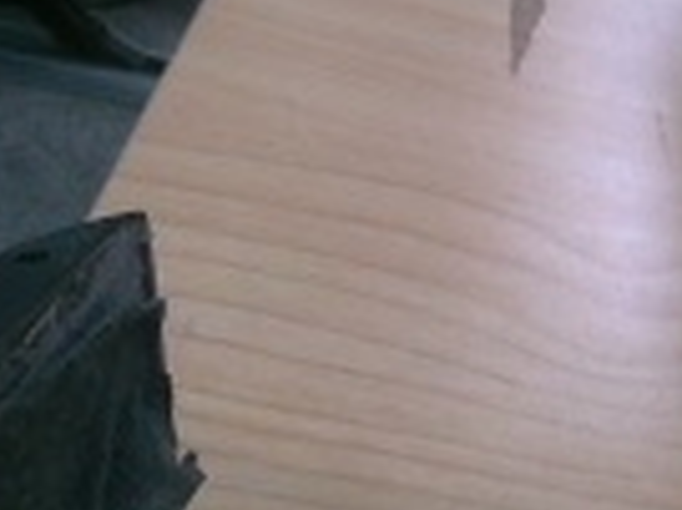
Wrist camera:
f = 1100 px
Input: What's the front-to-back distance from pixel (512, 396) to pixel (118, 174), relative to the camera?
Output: Pixel (118, 174) is farther from the camera than pixel (512, 396) by 2.9 centimeters.
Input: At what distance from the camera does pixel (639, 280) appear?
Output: Judging by eye, pixel (639, 280) is 20.2 centimeters from the camera.
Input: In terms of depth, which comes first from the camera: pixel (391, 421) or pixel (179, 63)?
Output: Looking at pixel (391, 421) and pixel (179, 63), the camera sits closer to pixel (391, 421).
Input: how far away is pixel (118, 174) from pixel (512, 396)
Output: Straight-line distance, pixel (512, 396) to pixel (118, 174): 8.1 centimeters.
